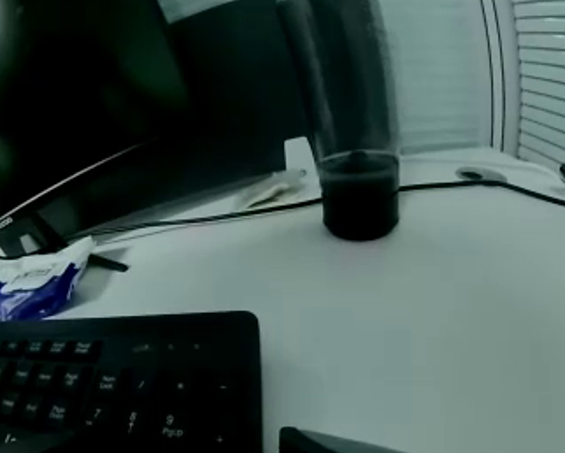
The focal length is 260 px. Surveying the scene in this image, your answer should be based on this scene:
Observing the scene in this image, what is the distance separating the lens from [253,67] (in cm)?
35.2

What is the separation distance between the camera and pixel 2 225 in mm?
239

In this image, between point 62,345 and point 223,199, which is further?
point 223,199

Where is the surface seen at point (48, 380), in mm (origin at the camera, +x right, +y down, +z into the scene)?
(-93, 59, 66)

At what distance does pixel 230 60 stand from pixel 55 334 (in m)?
0.38

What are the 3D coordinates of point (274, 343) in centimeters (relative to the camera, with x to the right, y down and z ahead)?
(-0.2, 7.3, 16.1)

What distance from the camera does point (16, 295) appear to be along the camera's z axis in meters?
0.20

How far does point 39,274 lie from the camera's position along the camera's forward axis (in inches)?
9.07

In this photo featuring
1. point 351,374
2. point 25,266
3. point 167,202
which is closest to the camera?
point 351,374

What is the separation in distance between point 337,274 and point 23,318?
1.120ft

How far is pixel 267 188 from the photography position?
0.37 metres

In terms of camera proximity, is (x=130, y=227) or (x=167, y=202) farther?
(x=167, y=202)

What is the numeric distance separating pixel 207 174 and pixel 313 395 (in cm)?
35.8

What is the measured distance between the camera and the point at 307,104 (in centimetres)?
22.0

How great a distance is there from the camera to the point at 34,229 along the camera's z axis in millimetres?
383

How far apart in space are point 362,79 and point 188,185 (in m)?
0.30

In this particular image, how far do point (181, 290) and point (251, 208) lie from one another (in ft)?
0.51

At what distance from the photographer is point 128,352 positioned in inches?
3.46

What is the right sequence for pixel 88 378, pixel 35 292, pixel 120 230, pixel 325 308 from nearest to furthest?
pixel 88 378
pixel 325 308
pixel 35 292
pixel 120 230

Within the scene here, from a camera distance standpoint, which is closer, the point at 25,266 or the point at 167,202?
the point at 25,266

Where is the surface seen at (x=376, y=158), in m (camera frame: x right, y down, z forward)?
(0.072, -0.053, 0.219)

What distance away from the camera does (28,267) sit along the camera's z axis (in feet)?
0.83

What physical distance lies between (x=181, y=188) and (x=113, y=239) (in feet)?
0.45
